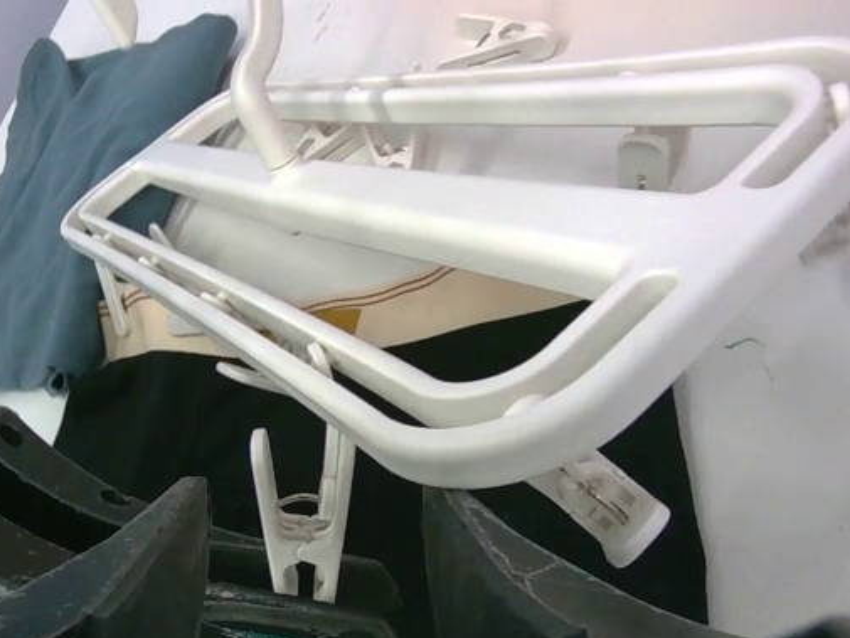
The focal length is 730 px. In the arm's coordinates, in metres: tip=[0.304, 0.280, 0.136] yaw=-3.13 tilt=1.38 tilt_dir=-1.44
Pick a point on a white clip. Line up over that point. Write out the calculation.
White clip: at (302, 534)
Going straight down, the gripper lands at: (515, 596)
Offset right in the image ≈ -0.023 m
Offset up in the image ≈ 0.000 m
Image right, in the arm's axes = (cos(yaw), sin(yaw)) = (cos(-3.13), sin(-3.13)) = (-1.000, -0.012)
Image up, in the arm's axes = (-sin(yaw), cos(yaw)) = (0.012, -1.000)
Move = offset right * image right + offset up * image up = -0.023 * (-1.000, -0.012) + 0.000 * (0.012, -1.000) = (0.023, 0.000) m
Goal = tip + move = (0.304, 0.280) + (0.023, 0.000) = (0.327, 0.280) m
Distance to move = sqrt(0.023^2 + 0.000^2) = 0.023 m
Already lined up (within 0.02 m)? 0.023 >= 0.02, so no
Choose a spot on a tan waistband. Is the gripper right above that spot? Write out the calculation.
Tan waistband: at (441, 302)
Going straight down, the gripper lands at: (515, 596)
Offset right in the image ≈ -0.017 m
Offset up in the image ≈ 0.123 m
Image right, in the arm's axes = (cos(yaw), sin(yaw)) = (cos(-3.13), sin(-3.13)) = (-1.000, -0.012)
Image up, in the arm's axes = (-sin(yaw), cos(yaw)) = (0.012, -1.000)
Move = offset right * image right + offset up * image up = -0.017 * (-1.000, -0.012) + 0.123 * (0.012, -1.000) = (0.018, -0.123) m
Goal = tip + move = (0.304, 0.280) + (0.018, -0.123) = (0.322, 0.157) m
Distance to move = sqrt(0.018^2 + (-0.123)^2) = 0.124 m
Lined up (within 0.02 m)? 0.124 >= 0.02, so no
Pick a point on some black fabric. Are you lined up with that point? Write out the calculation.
Black fabric: at (159, 421)
Going straight down, the gripper lands at: (515, 596)
Offset right in the image ≈ -0.167 m
Offset up in the image ≈ 0.102 m
Image right, in the arm's axes = (cos(yaw), sin(yaw)) = (cos(-3.13), sin(-3.13)) = (-1.000, -0.012)
Image up, in the arm's axes = (-sin(yaw), cos(yaw)) = (0.012, -1.000)
Move = offset right * image right + offset up * image up = -0.167 * (-1.000, -0.012) + 0.102 * (0.012, -1.000) = (0.168, -0.100) m
Goal = tip + move = (0.304, 0.280) + (0.168, -0.100) = (0.472, 0.180) m
Distance to move = sqrt(0.168^2 + (-0.100)^2) = 0.196 m
Lined up (within 0.02 m)? 0.196 >= 0.02, so no
